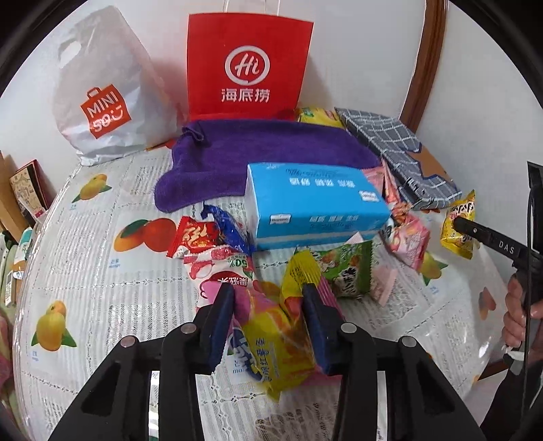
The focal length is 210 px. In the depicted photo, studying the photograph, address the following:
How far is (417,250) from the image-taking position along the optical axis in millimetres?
196

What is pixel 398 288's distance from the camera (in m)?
0.207

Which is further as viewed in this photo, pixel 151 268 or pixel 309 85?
pixel 309 85

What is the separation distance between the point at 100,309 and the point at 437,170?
69.9 centimetres

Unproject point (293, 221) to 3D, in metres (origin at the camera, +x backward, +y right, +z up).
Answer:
(-0.190, 0.023, 0.013)

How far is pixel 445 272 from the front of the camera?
228 millimetres

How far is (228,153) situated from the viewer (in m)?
0.339

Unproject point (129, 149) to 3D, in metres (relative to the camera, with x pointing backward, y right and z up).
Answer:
(-0.322, -0.273, 0.170)

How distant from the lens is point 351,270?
0.161 m

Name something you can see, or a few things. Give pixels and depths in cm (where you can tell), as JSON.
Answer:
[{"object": "blue tissue box", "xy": [316, 200], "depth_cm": 19.6}, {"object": "fruit-print tablecloth", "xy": [102, 271], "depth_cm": 17.6}, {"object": "purple towel", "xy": [258, 153], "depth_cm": 34.6}, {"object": "white plastic bag", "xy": [102, 98]}, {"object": "blue wrapper", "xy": [227, 227], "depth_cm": 17.9}, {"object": "yellow cracker packet", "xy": [451, 239]}]

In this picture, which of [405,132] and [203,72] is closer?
[203,72]

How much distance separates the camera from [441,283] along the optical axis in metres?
0.214

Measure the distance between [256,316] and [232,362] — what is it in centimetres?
6.9

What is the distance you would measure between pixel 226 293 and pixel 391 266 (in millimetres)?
216

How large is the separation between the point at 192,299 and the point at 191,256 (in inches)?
1.60

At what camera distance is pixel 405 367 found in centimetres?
5.1

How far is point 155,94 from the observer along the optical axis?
272 millimetres

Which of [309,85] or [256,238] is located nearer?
[256,238]
